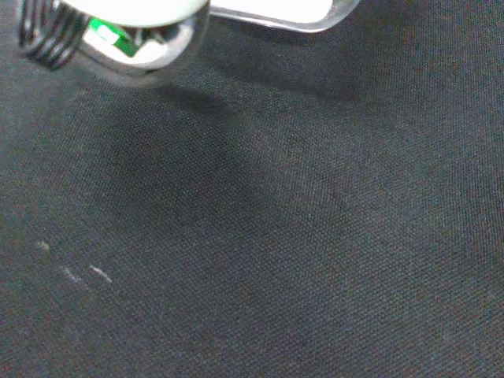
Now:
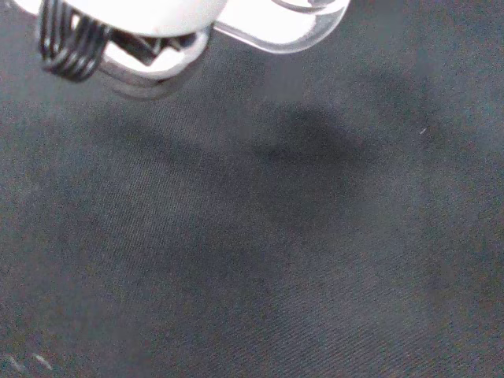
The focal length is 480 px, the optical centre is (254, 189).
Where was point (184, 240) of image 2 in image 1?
[247, 153]
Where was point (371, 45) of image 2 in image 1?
out of view
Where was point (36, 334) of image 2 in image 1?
[91, 247]
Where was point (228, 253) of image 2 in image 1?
[296, 167]
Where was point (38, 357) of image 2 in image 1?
[94, 268]
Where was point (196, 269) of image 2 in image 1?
[261, 184]
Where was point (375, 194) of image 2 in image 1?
[460, 107]
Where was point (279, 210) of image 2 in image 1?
[352, 122]
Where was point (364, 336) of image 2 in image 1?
[451, 259]
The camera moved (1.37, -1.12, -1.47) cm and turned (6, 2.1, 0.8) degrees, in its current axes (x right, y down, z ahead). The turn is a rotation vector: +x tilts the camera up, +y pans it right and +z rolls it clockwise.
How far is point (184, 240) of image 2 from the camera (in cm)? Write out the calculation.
Same point in image 1: (247, 153)
Lens distortion: small
Without the rotation = (247, 153) rotated by (-6, -2.1, -0.8) degrees = (229, 204)
Parallax in x = 229 - 184 = 45 px
Pixels from centre = 229 - 254 = -25 px
Depth = (focal length * move right - pixels from centre * move ahead) / parallax = (480 * 1.37 - (-25) * (-1.47)) / 45 = (657.6 - 36.75) / 45 = 620.85 / 45 = 13.8 cm
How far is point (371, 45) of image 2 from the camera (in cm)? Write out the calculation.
Same point in image 1: out of view, so can't triangulate
Depth: about 19.3 cm
